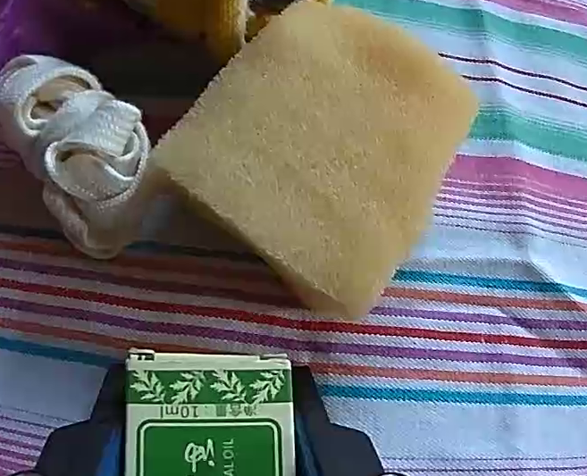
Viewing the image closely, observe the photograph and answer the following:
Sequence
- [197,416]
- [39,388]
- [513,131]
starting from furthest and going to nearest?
1. [513,131]
2. [39,388]
3. [197,416]

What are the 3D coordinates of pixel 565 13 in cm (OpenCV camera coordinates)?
(11.1, -8.7, 18.7)

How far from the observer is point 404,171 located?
4.38 inches

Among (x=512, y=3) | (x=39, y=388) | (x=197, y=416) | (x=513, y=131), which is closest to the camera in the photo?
(x=197, y=416)

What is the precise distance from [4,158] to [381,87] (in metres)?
0.10

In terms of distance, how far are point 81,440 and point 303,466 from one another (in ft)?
0.13

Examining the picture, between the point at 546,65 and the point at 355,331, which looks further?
the point at 546,65

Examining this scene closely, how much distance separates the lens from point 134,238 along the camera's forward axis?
0.425ft

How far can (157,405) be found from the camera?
0.09 meters

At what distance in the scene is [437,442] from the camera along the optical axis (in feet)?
0.40

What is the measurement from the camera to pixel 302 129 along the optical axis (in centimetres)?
11.1

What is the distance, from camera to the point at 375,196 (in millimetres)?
108

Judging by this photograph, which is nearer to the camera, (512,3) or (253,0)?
(253,0)

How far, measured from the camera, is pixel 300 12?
12.5 cm

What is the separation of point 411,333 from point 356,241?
0.04m

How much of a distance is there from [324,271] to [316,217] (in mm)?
11

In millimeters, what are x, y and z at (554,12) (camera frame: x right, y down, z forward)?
(106, -86, 186)

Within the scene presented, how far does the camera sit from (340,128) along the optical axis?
11.2 centimetres

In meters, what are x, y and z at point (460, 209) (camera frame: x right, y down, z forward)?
(0.046, -0.008, 0.147)

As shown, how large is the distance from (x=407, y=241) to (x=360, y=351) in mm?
34

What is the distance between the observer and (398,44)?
4.83 inches

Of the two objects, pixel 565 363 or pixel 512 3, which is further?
pixel 512 3

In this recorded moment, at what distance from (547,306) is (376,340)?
51 millimetres
